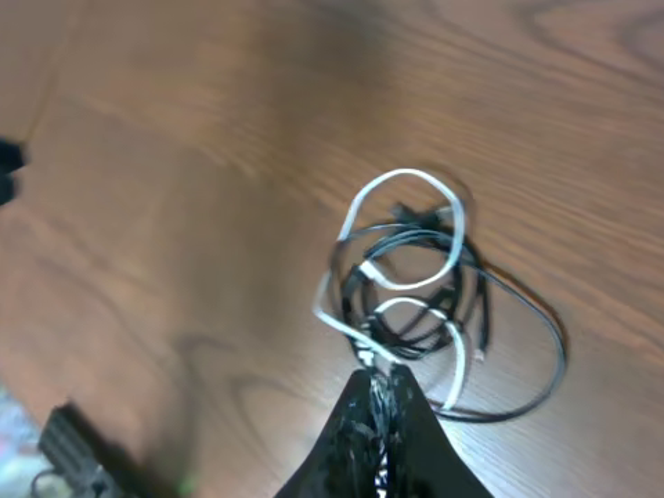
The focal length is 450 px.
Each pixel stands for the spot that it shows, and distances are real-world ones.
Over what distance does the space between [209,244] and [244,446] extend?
0.23m

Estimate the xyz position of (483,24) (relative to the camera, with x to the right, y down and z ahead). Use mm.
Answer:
(149, -220, 425)

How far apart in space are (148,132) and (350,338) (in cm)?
42.3

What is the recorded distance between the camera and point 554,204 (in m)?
0.37

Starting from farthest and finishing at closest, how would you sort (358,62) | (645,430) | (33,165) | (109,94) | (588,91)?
(33,165)
(109,94)
(358,62)
(588,91)
(645,430)

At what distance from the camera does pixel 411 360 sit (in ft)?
1.35

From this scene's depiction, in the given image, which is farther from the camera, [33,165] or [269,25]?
[33,165]

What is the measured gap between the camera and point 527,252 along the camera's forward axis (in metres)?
0.38

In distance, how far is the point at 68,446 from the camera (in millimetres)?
599

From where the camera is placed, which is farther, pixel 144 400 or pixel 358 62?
pixel 144 400

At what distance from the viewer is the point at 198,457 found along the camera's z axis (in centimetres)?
52.2

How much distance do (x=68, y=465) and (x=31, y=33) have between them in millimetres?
657

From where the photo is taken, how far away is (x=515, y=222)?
38.5cm

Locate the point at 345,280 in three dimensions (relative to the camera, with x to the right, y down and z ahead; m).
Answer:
(0.015, 0.032, 0.459)

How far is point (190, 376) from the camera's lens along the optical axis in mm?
545

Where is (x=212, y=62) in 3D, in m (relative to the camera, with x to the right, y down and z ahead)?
(-0.157, -0.247, 0.607)

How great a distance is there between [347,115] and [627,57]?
0.876 ft

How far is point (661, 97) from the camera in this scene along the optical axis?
0.34 metres

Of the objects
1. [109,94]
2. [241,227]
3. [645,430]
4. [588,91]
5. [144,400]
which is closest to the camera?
[645,430]

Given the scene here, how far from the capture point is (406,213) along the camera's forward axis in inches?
17.18

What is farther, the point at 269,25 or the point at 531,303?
the point at 269,25

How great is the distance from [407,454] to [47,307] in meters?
0.78

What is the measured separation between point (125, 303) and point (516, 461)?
0.51 m
